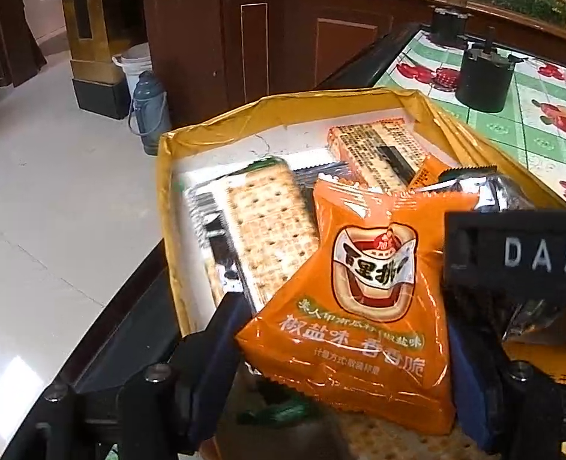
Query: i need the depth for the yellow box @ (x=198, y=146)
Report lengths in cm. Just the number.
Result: 21.4
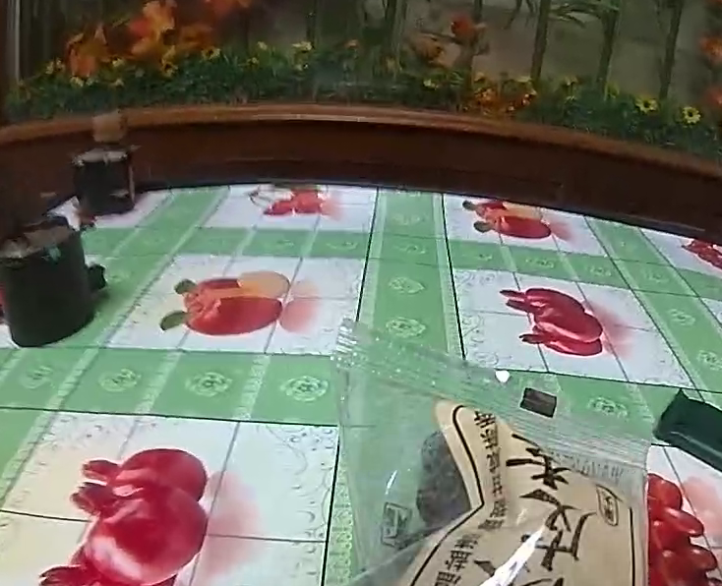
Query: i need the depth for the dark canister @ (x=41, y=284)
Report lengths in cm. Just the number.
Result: 31.4
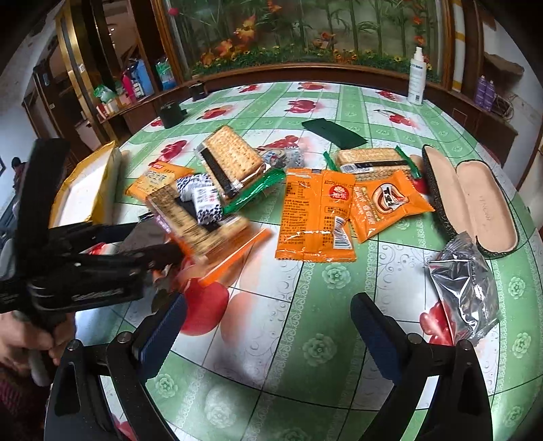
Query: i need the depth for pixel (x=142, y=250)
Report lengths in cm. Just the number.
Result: 13.6
